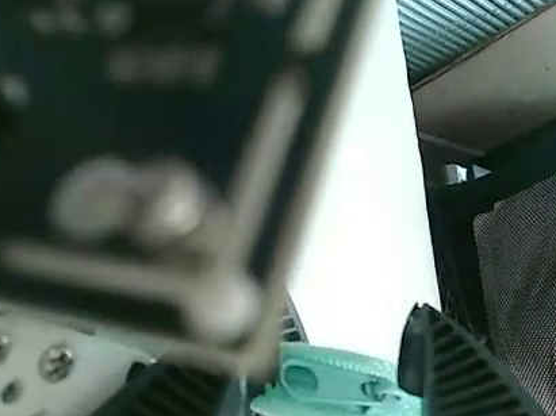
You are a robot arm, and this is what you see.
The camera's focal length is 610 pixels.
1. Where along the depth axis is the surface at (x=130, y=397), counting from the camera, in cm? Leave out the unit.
10.3
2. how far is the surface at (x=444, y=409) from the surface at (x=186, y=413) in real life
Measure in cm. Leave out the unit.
4.2
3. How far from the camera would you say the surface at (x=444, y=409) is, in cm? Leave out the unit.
9.9
